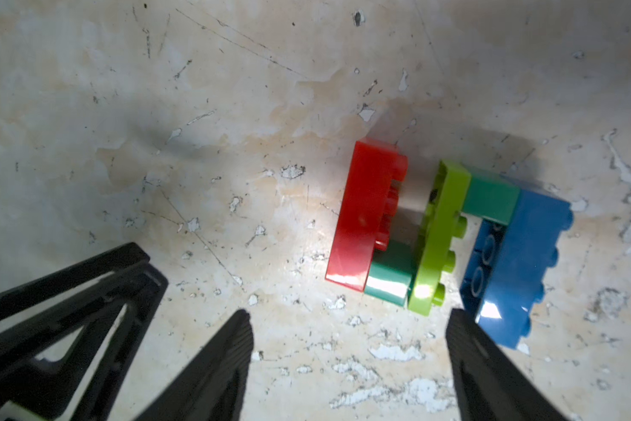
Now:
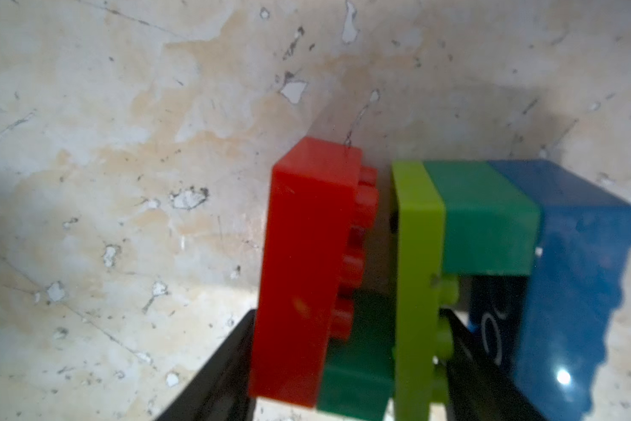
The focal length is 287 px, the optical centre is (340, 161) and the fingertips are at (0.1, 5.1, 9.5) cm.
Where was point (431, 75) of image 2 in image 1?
[447, 113]
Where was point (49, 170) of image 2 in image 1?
[212, 145]
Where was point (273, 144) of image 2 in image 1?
[349, 144]
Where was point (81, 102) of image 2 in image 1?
[243, 108]
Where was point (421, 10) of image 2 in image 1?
[443, 77]
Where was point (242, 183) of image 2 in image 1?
[326, 166]
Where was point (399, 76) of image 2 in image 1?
[428, 112]
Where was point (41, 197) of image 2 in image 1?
[203, 161]
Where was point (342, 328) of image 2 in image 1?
[382, 244]
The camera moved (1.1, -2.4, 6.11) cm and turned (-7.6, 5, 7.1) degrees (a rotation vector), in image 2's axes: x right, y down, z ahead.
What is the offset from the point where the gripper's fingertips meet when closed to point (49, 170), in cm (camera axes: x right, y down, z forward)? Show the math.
In image 1: (212, 145)
Lens distortion: small
Corrected for the turn = (212, 145) rotated by (7.6, -5, -7.1) degrees = (175, 123)
Disparity in x = 175 - 49 = 126 px
Pixels from centre = 175 - 340 = -165 px
Depth = (focal length * move right - pixels from centre * move ahead) / disparity = (287 * 1.1 - (-165) * 6.11) / 126 = (315.7 - (-1008.15)) / 126 = 1323.85 / 126 = 10.5 cm
Right of the camera = (x - centre x) * depth / focal length = (49 - 340) * 10.5 / 287 = -10.6 cm
Down from the camera = (y - centre y) * depth / focal length = (170 - 161) * 10.5 / 287 = 0.3 cm
Offset = (right, down, depth) - fingertips = (-10.6, 0.3, 10.5) - (0.1, 5.1, 9.5) = (-10.7, -4.8, 1.0) cm
Would closing now pinch that exact spot? no
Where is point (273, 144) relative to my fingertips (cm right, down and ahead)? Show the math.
In image 1: (349, 144)
Lens distortion: small
Corrected for the turn = (349, 144) rotated by (7.6, -5, -7.1) degrees = (319, 106)
Disparity in x = 319 - 273 = 46 px
Pixels from centre = 319 - 340 = -21 px
Depth = (focal length * move right - pixels from centre * move ahead) / disparity = (287 * 1.1 - (-21) * 6.11) / 46 = (315.7 - (-128.31)) / 46 = 444.01 / 46 = 9.7 cm
Right of the camera = (x - centre x) * depth / focal length = (273 - 340) * 9.7 / 287 = -2.3 cm
Down from the camera = (y - centre y) * depth / focal length = (144 - 161) * 9.7 / 287 = -0.6 cm
Offset = (right, down, depth) - fingertips = (-2.3, -0.6, 9.7) - (0.1, 5.1, 9.5) = (-2.4, -5.7, 0.2) cm
Would closing now pinch that exact spot? no
